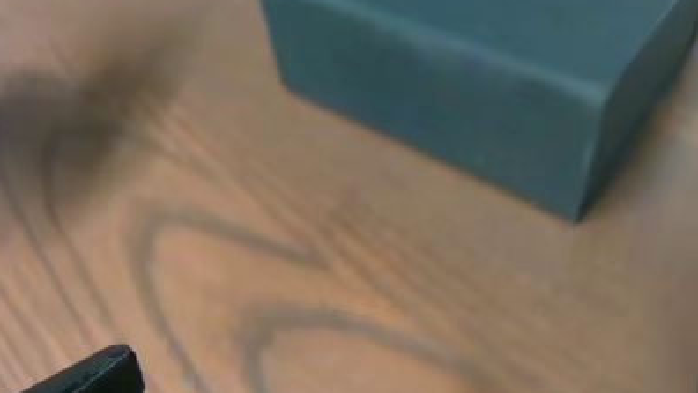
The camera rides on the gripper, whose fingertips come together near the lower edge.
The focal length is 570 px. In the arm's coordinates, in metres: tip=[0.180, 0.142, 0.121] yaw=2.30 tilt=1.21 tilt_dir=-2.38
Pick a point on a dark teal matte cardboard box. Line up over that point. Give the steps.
Dark teal matte cardboard box: at (485, 13)
Where the gripper would land: below the image
Gap right in the image ≈ 0.030 m
Gap up in the image ≈ 0.200 m
Image right, in the arm's axes = (cos(yaw), sin(yaw)) = (cos(2.30), sin(2.30)) = (-0.666, 0.746)
Image up, in the arm's axes = (-sin(yaw), cos(yaw)) = (-0.746, -0.666)
Move = gap right · image right + gap up · image up = 0.030 · (-0.666, 0.746) + 0.200 · (-0.746, -0.666) = (-0.169, -0.111) m
New position = tip + move = (0.180, 0.142) + (-0.169, -0.111) = (0.011, 0.031) m
Distance to move = √((-0.169)² + (-0.111)²) = 0.202 m
Lined up already (within 0.02 m)? 0.202 ≥ 0.02, so no
